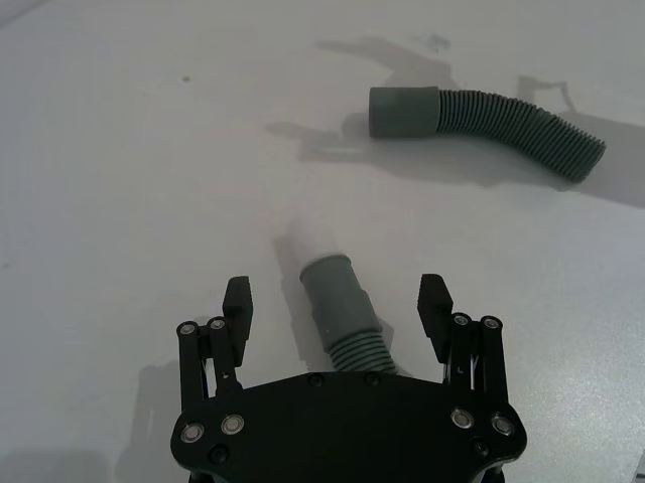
Estimate how far from the lens the spot at [585, 268] is. A rough figure will do. Tell me briefly.
About 8 inches.
What depth would a depth sensor at the camera report for the spot at [140, 130]? A rough figure will do. Tell me briefly.
Roughly 8 inches.
Is the spot at [287, 408] or is the spot at [344, 88] the farther one from the camera? Tell me briefly.
The spot at [344, 88], it's more distant.
How far is the spot at [140, 130] away from the spot at [287, 408]? A rough figure will do. Tell me briefly.
7 inches or so.
Distance of the spot at [359, 139] relative to the spot at [344, 88]? A rough figure will do. Tell me briefly.
2 inches or so.
Camera distance of the spot at [52, 122]? A rough figure will do. Tell me briefly.
Its depth is about 8 inches.
What's the distance to the spot at [359, 139] from the camera position? A rough figure will do. Tell me briefly.
The depth is 9 inches.
Let me know whether the spot at [423, 172] is farther from the camera than 6 inches. Return a boolean.
True
